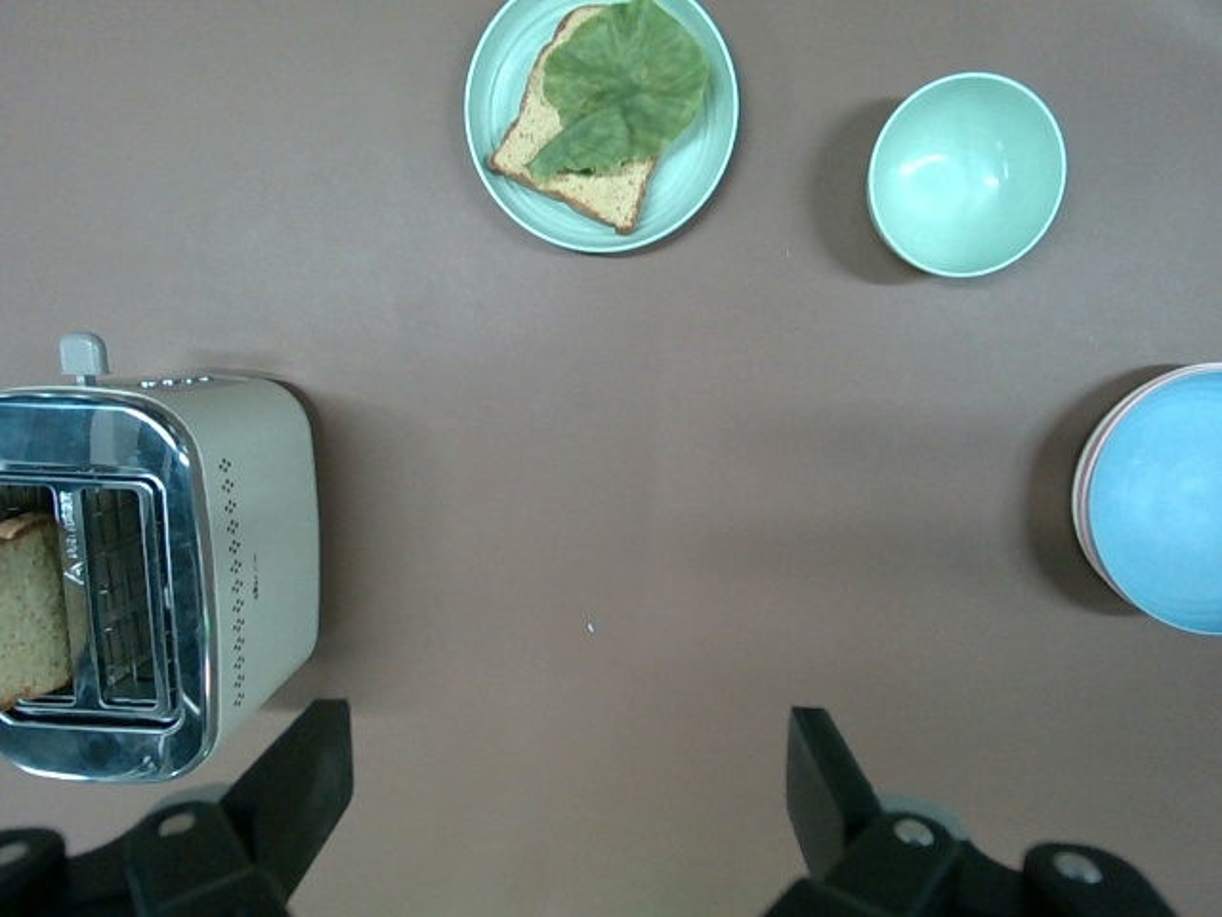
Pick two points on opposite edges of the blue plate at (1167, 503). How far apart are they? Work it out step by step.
True span ~ 17.8 cm
Edges: (1145, 383), (1145, 614)
Span in the image = 614 - 383 = 231 px
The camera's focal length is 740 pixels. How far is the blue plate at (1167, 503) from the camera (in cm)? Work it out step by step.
Depth = focal length * true span / span in the image = 740 * 17.8 / 231 = 57.0 cm
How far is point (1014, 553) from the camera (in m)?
0.603
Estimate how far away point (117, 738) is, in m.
0.464
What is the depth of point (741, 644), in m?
0.623
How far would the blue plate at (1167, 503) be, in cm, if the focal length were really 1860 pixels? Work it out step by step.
Depth = focal length * true span / span in the image = 1860 * 17.8 / 231 = 143.3 cm
